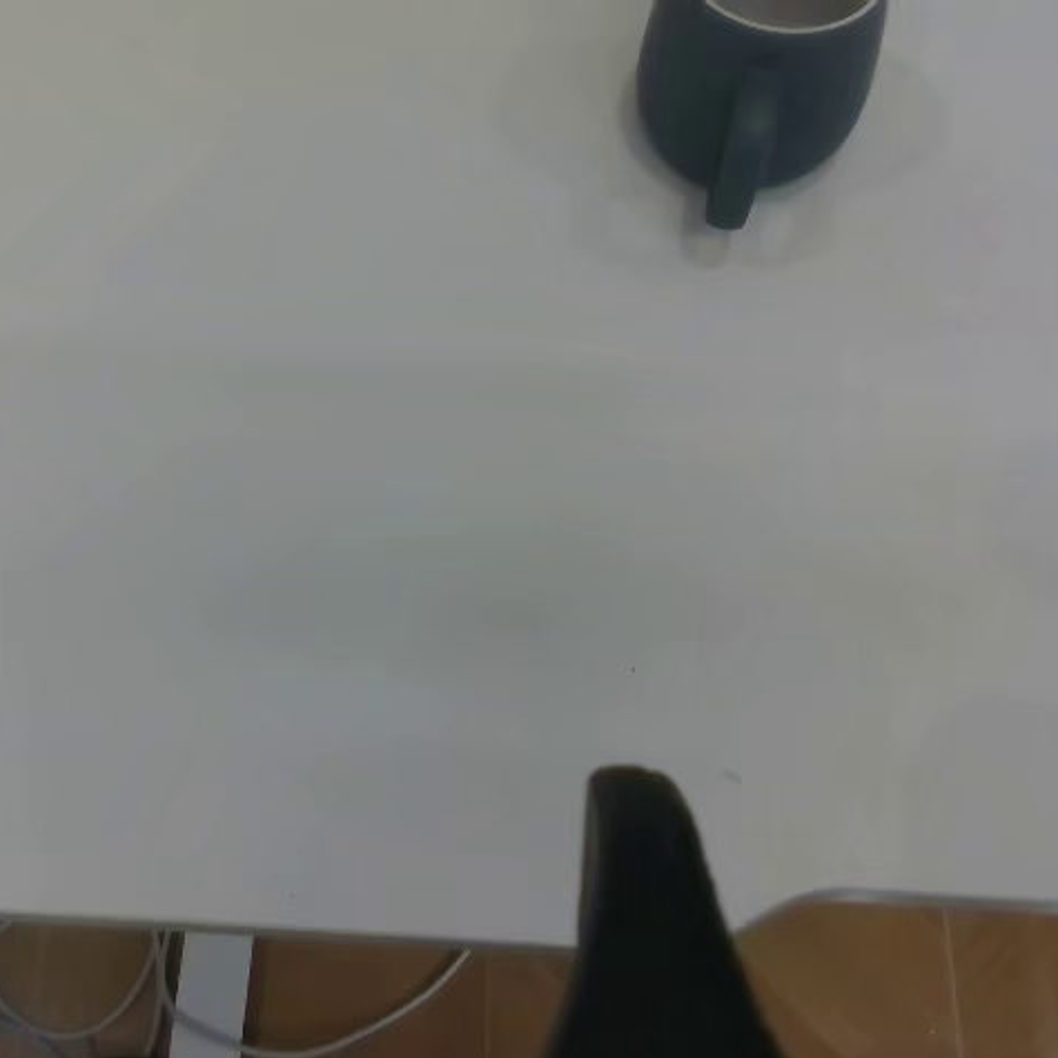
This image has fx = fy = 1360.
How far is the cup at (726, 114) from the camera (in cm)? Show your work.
Physical size ≈ 8.5 cm
Edge pixels: (642, 114), (858, 114)
Apparent size = 858 - 642 = 216 px
Depth = focal length × physical size / apparent size = 1360 × 8.5 / 216 = 53.5 cm
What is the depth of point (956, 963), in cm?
120.3
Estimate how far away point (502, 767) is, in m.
0.462
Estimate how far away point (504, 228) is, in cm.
56.0
